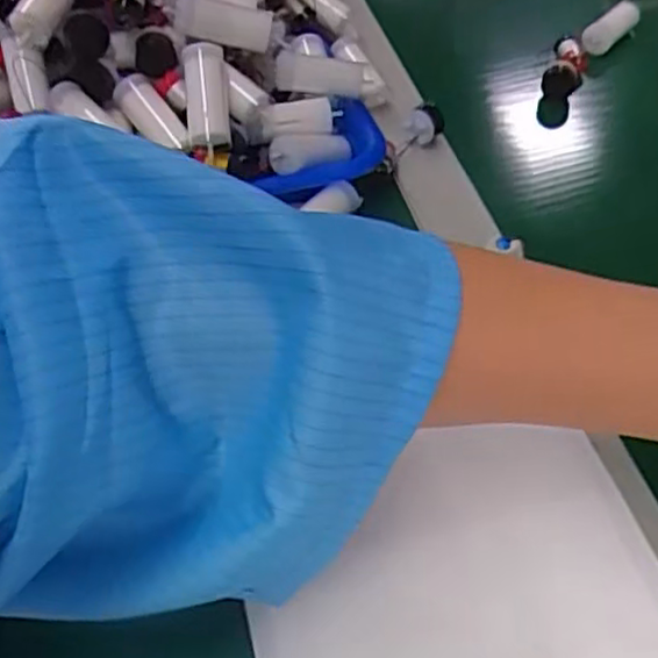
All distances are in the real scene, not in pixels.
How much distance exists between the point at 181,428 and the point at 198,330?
1.20 inches

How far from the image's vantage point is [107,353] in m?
0.217

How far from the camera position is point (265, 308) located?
0.237 m

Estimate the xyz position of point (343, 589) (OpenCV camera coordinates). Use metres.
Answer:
(0.005, 0.094, 0.283)

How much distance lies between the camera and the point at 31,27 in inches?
14.52

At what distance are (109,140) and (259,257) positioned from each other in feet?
0.178

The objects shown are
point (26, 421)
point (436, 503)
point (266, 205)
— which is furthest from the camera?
point (436, 503)

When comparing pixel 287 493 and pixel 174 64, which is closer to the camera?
pixel 287 493

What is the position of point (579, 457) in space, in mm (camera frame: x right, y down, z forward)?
(92, 47, 290)

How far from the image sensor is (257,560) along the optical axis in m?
0.239

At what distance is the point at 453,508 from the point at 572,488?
44 mm

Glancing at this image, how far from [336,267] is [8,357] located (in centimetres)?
9.2

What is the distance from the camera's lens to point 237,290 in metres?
0.237

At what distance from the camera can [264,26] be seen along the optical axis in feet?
1.322

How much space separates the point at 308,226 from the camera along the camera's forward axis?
22.9cm

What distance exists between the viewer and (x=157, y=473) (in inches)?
9.13

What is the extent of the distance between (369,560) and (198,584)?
73mm

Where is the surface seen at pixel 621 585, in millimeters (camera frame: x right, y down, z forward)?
(102, 89, 273)

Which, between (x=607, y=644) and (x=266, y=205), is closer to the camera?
(x=266, y=205)

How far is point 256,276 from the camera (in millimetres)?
235

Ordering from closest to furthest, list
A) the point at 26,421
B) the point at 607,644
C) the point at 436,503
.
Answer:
the point at 26,421 < the point at 607,644 < the point at 436,503

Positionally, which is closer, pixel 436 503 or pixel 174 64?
pixel 436 503
